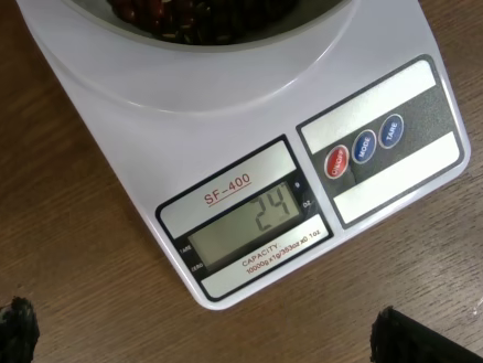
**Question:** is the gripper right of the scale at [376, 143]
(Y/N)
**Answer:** N

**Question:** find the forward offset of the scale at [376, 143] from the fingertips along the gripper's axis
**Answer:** 89 mm ahead.

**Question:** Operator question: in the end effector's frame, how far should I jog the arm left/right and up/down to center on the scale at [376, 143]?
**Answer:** It's 77 mm to the right and 22 mm up in the gripper's frame.

